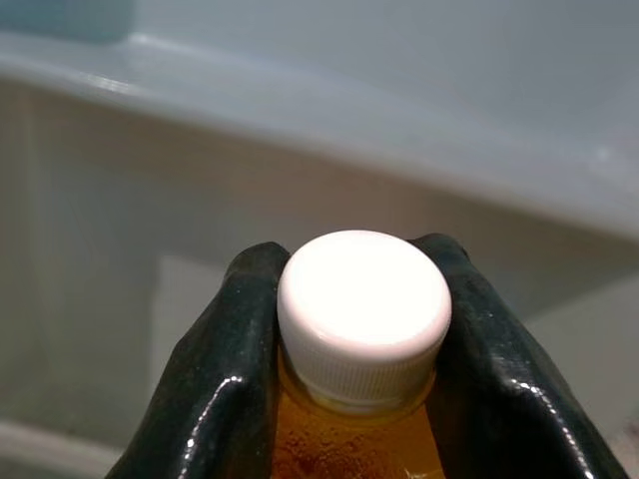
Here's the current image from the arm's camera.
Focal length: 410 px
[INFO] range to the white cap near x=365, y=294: 6.5 centimetres.
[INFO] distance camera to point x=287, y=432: 7.4 centimetres.
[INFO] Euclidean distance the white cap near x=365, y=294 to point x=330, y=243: 1.4 centimetres.
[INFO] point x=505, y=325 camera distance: 6.3 centimetres.
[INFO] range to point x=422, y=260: 7.2 centimetres.
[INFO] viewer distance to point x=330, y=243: 7.5 centimetres.
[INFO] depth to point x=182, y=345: 6.5 centimetres.
